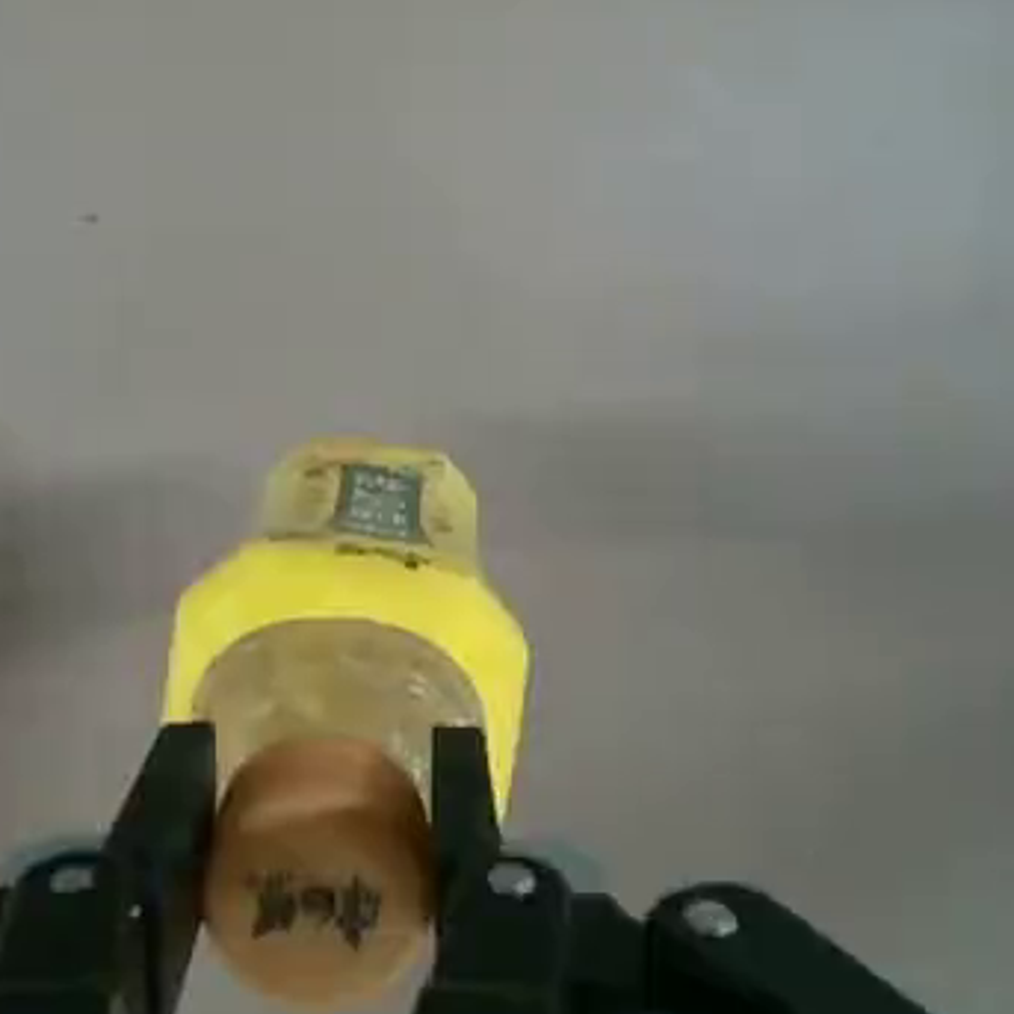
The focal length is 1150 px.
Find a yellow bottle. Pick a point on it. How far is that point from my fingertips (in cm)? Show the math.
Where the fingertips would meet: at (325, 784), depth ≈ 15.6 cm
Yellow bottle: at (353, 634), depth ≈ 17.6 cm
Ahead = object depth - fingertip depth = 17.6 - 15.6 = 2.0 cm
Right of the fingertips ≈ 0.3 cm
Down from the fingertips ≈ -1.7 cm
Total distance = √(ahead² + right² + down²) = √(2.0² + 0.3² + (-1.7)²) = 2.6 cm
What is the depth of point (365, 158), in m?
0.513
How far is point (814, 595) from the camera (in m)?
0.547
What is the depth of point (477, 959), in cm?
9.5
